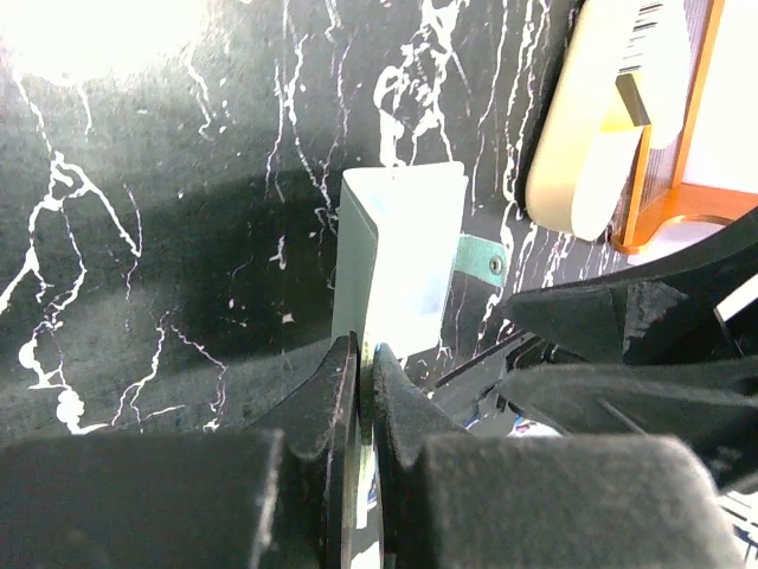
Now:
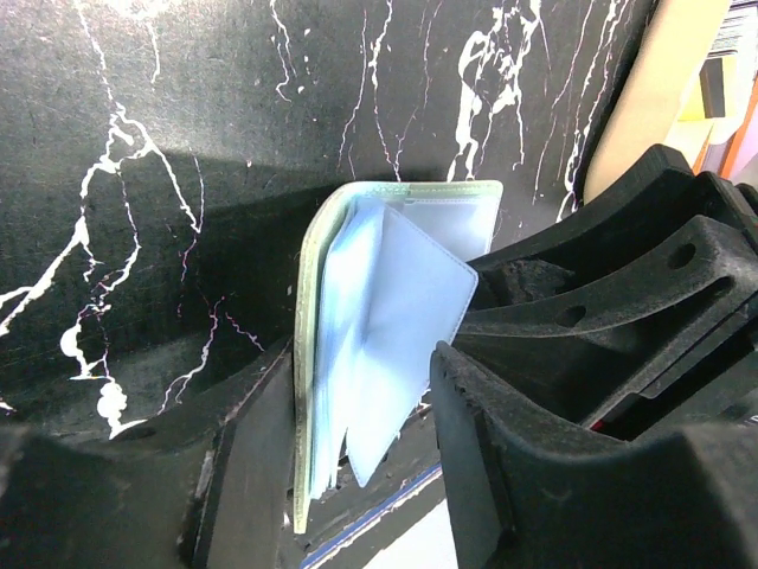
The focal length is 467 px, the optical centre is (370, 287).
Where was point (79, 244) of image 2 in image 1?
[31, 271]
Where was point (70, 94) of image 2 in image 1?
[14, 148]
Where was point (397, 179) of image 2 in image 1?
[326, 200]
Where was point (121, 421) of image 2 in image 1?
[80, 425]
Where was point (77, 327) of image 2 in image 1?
[33, 342]
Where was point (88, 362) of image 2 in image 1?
[45, 372]
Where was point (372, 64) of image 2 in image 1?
[288, 103]
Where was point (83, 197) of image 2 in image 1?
[31, 231]
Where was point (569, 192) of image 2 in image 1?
[510, 202]
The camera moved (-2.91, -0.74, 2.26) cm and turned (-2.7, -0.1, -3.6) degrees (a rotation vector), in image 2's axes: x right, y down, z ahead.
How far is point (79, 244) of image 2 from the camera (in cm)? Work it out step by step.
Match in image 1: (31, 271)
Lens distortion: small
Without the rotation = (31, 271) rotated by (2.7, 0.1, 3.6) degrees = (33, 228)
Parallax in x = 33 - 79 = -46 px
Pixels from centre = 33 - 370 = -337 px
Depth = (focal length × move right - pixels from centre × move ahead) / parallax = (467 × (-2.91) - (-337) × 2.26) / (-46) = (-1358.97 - (-761.62)) / (-46) = -597.35 / (-46) = 13.0 cm
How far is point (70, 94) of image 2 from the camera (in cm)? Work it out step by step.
Match in image 1: (14, 148)
Lens distortion: small
Without the rotation = (14, 148) rotated by (2.7, 0.1, 3.6) degrees = (20, 101)
Parallax in x = 20 - 70 = -50 px
Pixels from centre = 20 - 370 = -350 px
Depth = (focal length × move right - pixels from centre × move ahead) / parallax = (467 × (-2.91) - (-350) × 2.26) / (-50) = (-1358.97 - (-791)) / (-50) = -567.97 / (-50) = 11.4 cm
